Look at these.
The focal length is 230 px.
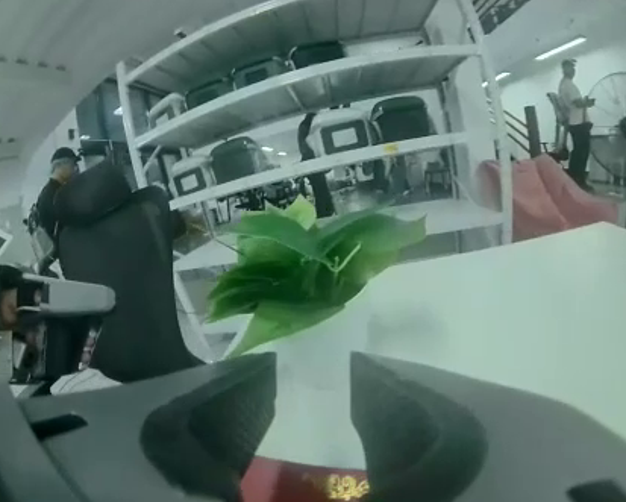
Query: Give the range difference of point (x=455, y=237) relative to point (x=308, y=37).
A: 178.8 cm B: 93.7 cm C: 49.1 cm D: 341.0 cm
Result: C
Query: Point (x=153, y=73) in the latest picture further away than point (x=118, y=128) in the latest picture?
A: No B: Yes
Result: A
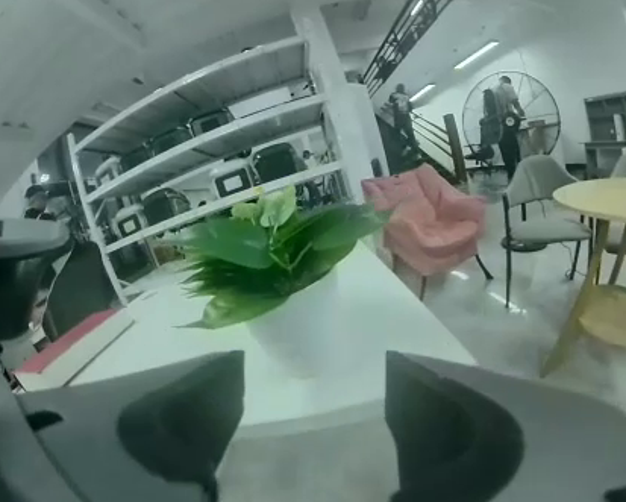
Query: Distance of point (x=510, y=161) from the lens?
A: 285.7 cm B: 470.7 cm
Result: A
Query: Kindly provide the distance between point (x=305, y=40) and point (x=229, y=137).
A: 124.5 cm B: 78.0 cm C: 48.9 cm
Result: B
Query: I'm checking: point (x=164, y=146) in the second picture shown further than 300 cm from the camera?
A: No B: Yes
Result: A
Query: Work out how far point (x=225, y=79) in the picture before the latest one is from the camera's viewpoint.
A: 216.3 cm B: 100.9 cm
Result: B
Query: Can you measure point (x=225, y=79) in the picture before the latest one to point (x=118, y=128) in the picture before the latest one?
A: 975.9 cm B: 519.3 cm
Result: B
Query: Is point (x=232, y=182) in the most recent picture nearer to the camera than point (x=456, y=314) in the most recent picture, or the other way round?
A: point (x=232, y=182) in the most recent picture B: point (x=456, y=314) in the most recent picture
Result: B
